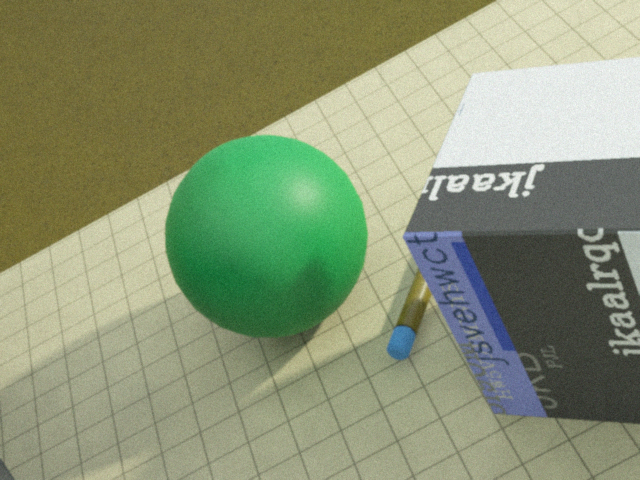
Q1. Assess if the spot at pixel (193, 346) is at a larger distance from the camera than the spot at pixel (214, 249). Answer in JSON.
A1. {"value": true}

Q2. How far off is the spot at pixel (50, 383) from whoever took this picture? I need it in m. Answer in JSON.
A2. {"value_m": 0.434}

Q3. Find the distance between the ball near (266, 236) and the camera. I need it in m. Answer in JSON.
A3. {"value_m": 0.352}

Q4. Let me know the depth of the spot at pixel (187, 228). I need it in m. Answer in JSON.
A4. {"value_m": 0.362}

